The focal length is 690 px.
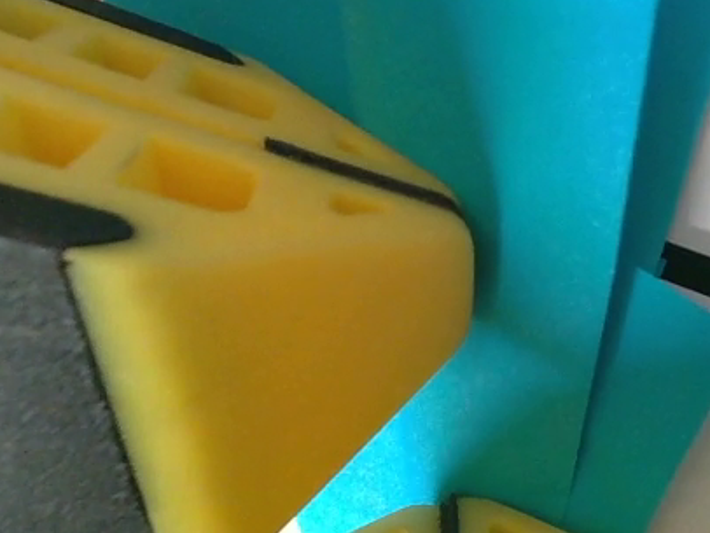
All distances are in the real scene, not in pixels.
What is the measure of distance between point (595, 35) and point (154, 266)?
4.5cm

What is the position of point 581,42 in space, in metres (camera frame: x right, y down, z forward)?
(0.022, -0.021, 0.064)

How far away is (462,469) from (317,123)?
0.046m

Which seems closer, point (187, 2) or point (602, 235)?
point (602, 235)

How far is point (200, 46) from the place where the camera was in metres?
0.086

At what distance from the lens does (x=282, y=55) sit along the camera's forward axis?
9.1 cm

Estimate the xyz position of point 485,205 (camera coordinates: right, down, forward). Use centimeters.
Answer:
(1.4, -0.7, 7.5)

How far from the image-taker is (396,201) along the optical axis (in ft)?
0.221

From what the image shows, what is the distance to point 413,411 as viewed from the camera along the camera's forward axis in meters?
0.089

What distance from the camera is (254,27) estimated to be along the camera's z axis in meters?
0.094

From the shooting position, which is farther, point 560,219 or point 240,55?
point 240,55

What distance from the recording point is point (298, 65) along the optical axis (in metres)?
0.090

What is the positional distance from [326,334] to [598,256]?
0.097 ft

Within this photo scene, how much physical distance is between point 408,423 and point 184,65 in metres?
0.051

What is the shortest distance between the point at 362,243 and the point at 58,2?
0.049 m

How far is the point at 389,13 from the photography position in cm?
8.0

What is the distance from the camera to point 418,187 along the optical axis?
0.238 feet

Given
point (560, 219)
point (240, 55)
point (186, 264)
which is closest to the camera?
point (186, 264)

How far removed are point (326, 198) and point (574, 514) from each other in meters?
0.048

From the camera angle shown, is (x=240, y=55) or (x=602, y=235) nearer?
(x=602, y=235)

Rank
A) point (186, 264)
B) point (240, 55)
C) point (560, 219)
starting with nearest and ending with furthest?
point (186, 264) < point (560, 219) < point (240, 55)

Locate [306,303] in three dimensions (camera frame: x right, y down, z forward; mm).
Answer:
(-4, 3, 56)

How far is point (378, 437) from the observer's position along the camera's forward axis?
0.094 meters
